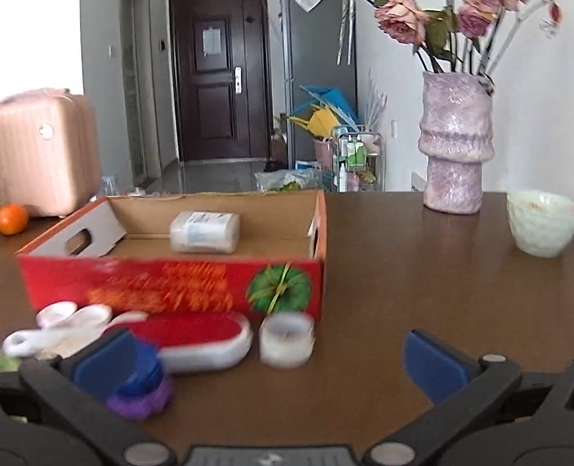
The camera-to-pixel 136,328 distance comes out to 0.3 metres.
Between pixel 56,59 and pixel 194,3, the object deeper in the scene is pixel 194,3.
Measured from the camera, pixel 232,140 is 4.9 metres away.
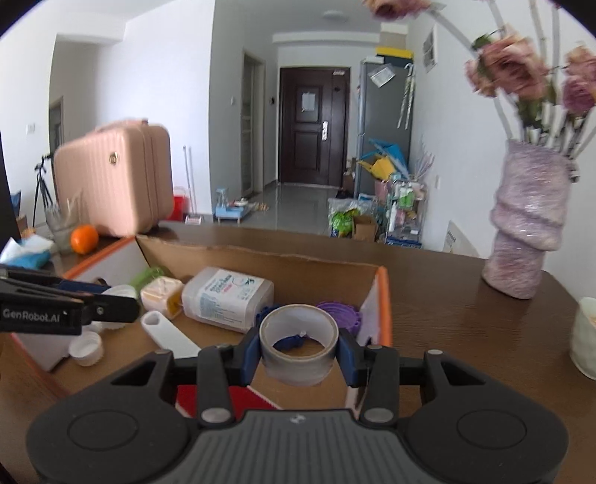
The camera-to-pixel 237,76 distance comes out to 2.6 metres.
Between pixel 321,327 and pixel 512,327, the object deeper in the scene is pixel 512,327.
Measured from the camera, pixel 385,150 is 2.2 metres away.
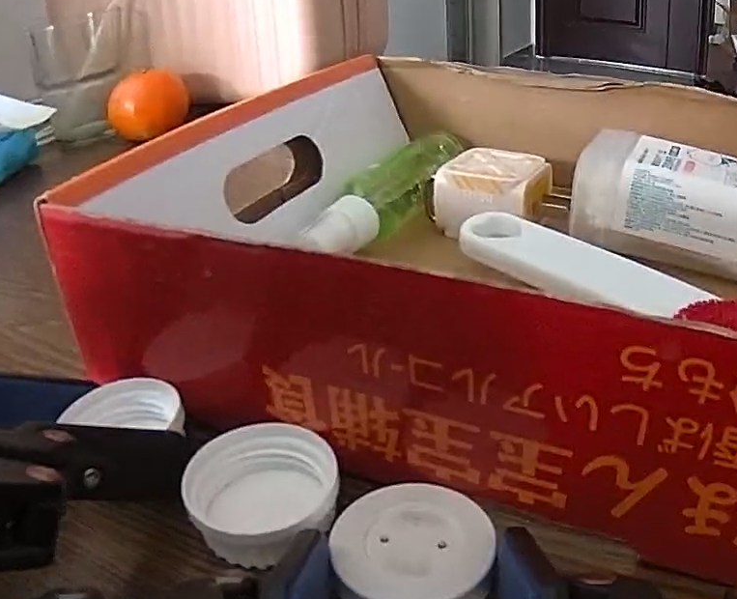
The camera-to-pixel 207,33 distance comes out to 0.5 metres.
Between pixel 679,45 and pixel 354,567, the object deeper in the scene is pixel 679,45.
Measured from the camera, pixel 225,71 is 0.5 metres away.
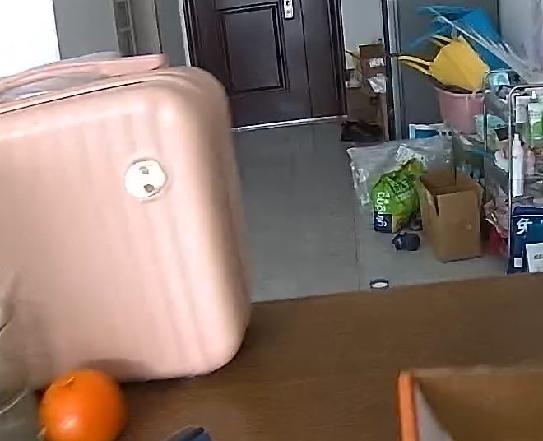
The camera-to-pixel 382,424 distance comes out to 0.4 metres.
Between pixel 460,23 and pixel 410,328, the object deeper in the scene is pixel 460,23.
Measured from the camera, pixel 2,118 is 0.4 metres away.
